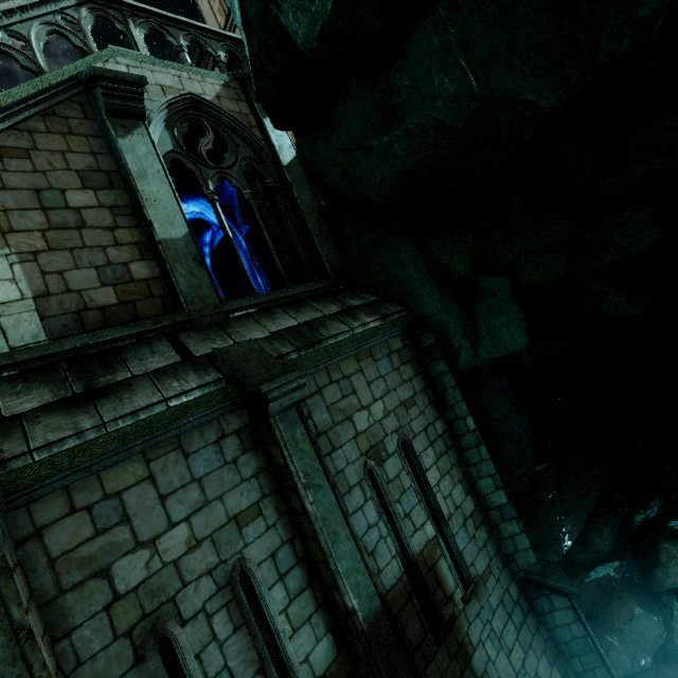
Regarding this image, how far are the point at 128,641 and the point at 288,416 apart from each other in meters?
2.76

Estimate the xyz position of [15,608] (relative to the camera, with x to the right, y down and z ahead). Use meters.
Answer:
(-2.60, 2.16, 2.72)

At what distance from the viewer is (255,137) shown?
7676 millimetres

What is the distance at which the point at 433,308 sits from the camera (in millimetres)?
7039

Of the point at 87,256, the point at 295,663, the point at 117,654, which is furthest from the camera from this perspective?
the point at 87,256

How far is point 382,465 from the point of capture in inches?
236

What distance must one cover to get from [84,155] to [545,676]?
41.3ft

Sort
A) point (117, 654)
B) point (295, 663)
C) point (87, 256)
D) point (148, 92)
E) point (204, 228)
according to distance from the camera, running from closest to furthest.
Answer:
point (117, 654) → point (295, 663) → point (87, 256) → point (148, 92) → point (204, 228)

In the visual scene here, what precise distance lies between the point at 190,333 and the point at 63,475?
2370mm

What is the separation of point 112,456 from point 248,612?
2519 millimetres

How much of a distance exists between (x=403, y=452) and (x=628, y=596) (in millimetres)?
12031

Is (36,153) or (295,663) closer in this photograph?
(295,663)

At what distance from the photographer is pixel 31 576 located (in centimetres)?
321

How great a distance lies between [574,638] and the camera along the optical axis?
696 centimetres

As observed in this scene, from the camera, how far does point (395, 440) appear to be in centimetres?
634

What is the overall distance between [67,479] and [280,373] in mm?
2564

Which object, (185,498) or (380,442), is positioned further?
(380,442)

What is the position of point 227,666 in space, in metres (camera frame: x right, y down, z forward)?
(-1.28, 3.75, 3.88)

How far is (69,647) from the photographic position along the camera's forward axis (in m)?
3.22

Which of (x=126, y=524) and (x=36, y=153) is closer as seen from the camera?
(x=126, y=524)

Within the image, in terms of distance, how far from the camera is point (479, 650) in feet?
19.7

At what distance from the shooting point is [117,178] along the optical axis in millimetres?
5793

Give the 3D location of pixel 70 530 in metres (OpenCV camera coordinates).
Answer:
(-2.74, 1.95, 3.46)
